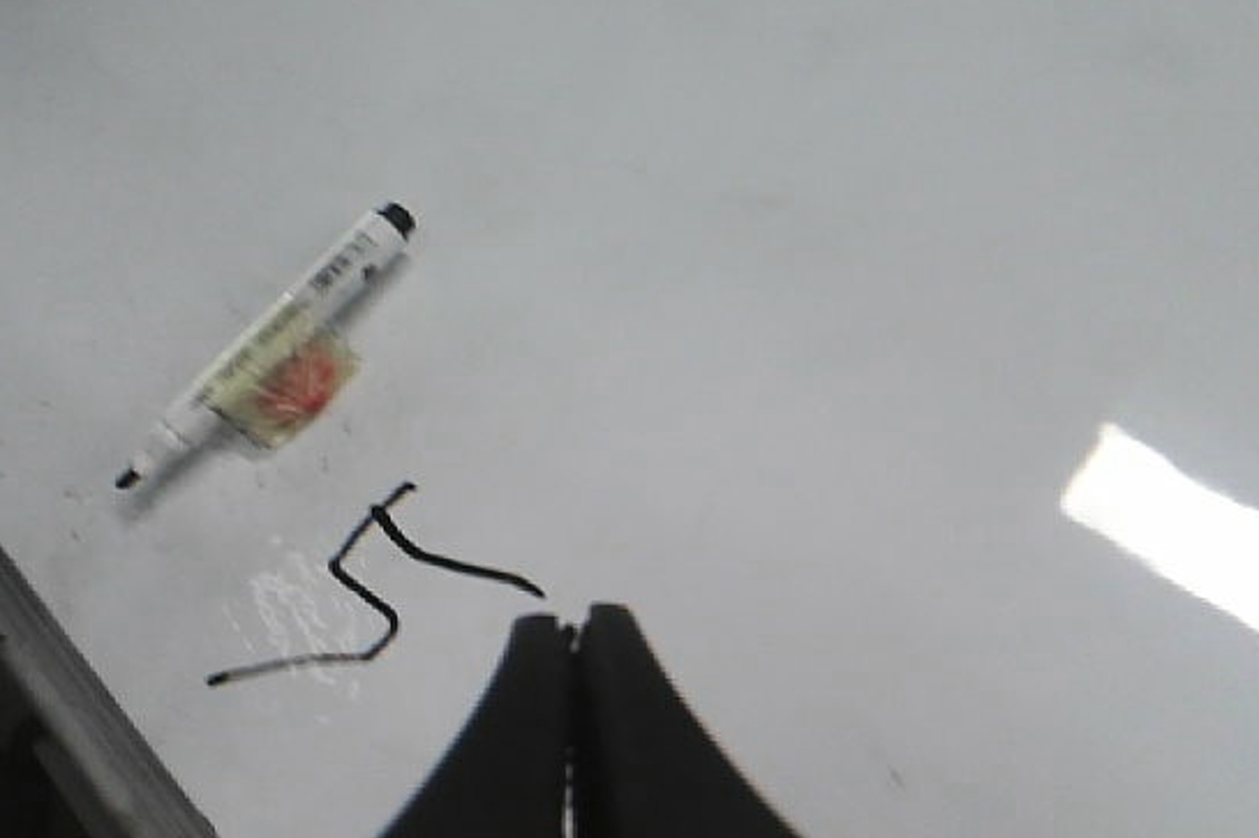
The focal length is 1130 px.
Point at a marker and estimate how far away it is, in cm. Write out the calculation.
Position in the image: (287, 342)
Opposite edges: (245, 332), (320, 407)
Size in pixels = sqrt((320 - 245)^2 + (407 - 332)^2) = 106 px
True size: about 3.6 cm
Depth = focal length * true size / size in pixels = 1130 * 3.6 / 106 = 38.4 cm
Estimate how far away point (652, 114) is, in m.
0.405
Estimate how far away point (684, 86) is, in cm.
40.7
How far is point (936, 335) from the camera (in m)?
0.339
